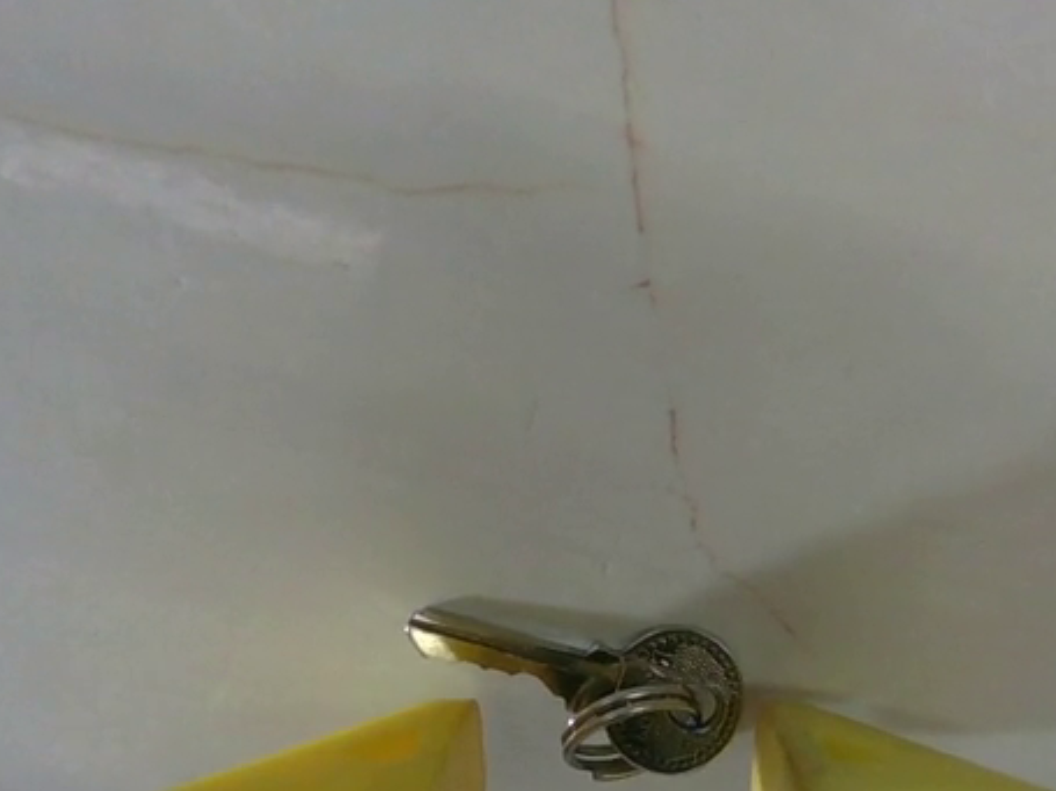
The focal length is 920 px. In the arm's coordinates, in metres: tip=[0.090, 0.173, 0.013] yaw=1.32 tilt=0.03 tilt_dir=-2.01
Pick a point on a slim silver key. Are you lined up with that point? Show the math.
Slim silver key: at (569, 669)
Where the gripper would land: (621, 740)
Error right in the image ≈ -0.005 m
Error up in the image ≈ 0.008 m
Image right, in the arm's axes = (cos(yaw), sin(yaw)) = (cos(1.32), sin(1.32)) = (0.248, 0.969)
Image up, in the arm's axes = (-sin(yaw), cos(yaw)) = (-0.969, 0.248)
Move = error right × image right + error up × image up = -0.005 × (0.248, 0.969) + 0.008 × (-0.969, 0.248) = (-0.009, -0.003) m
Goal = tip + move = (0.090, 0.173) + (-0.009, -0.003) = (0.081, 0.170) m
Length of the move = √((-0.009)² + (-0.003)²) = 0.009 m
Lined up (within 0.02 m)? 0.009 < 0.02, so yes
